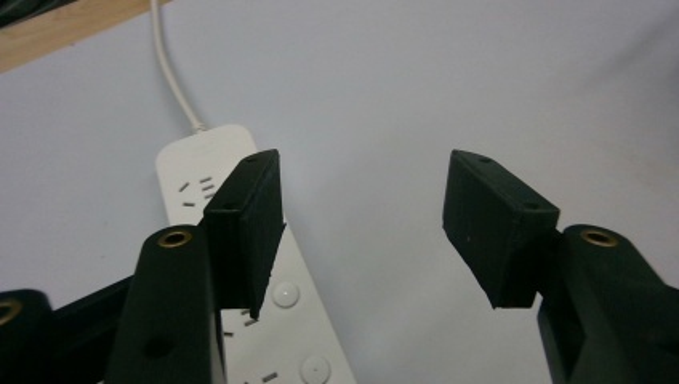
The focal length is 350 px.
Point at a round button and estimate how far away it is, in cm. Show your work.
Pixel: (313, 370)
Edge pixels: (301, 370), (330, 370)
Apparent size = 330 - 301 = 29 px
Physical size ~ 1.5 cm
Depth = focal length * physical size / apparent size = 350 * 1.5 / 29 = 18.1 cm
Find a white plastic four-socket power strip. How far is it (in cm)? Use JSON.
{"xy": [281, 348], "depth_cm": 18.4}
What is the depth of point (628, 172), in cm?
27.1
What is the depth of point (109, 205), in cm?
25.5
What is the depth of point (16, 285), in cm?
22.8
